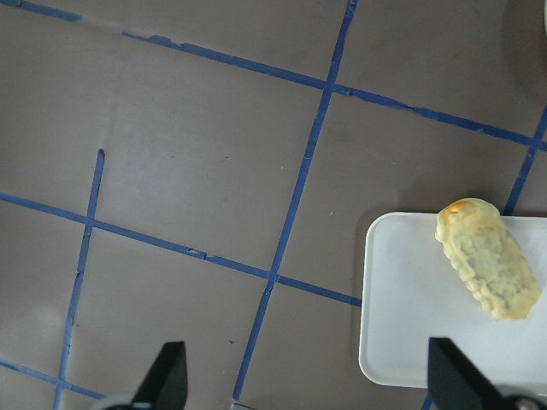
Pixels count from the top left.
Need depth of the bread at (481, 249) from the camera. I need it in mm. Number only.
414
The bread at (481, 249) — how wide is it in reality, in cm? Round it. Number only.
7
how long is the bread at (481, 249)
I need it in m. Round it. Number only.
0.15
